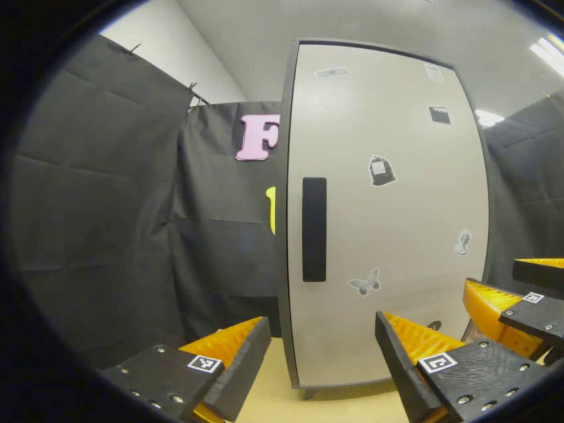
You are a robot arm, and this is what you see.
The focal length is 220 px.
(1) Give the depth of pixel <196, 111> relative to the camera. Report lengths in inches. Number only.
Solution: 48.5
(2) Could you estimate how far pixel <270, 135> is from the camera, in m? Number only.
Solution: 1.248
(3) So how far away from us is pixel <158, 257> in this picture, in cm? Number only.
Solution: 91.7
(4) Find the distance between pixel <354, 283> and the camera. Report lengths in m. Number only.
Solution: 0.283
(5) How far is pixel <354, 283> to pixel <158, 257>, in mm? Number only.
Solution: 982
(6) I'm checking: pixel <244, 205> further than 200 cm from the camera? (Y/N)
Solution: N
